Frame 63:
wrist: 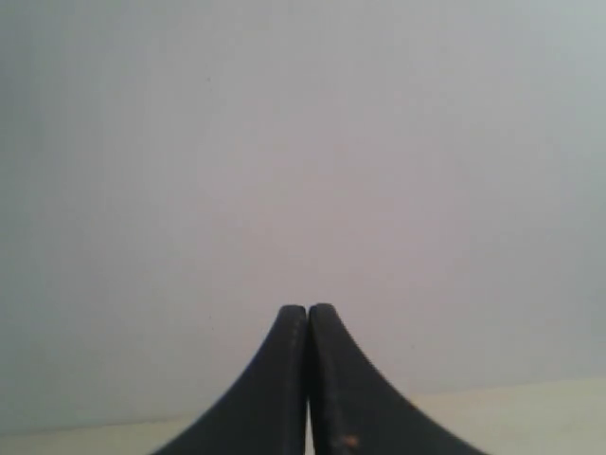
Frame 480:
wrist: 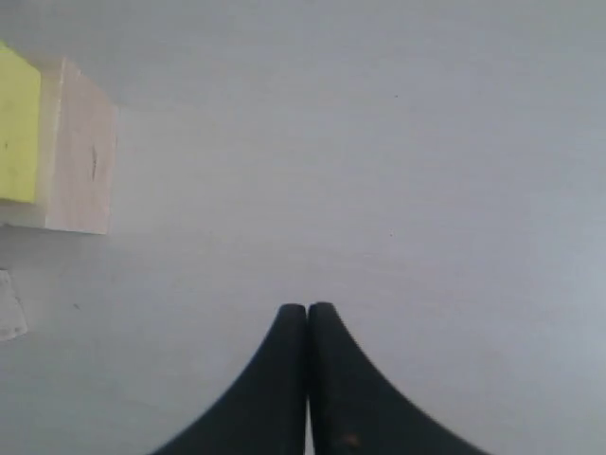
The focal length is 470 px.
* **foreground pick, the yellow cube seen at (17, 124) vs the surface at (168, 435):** yellow cube seen at (17, 124)
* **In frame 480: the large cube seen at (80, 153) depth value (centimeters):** 23.7
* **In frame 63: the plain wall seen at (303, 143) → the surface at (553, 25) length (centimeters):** 36.1
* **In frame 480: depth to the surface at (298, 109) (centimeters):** 30.0
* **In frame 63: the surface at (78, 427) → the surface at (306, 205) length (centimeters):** 51.7
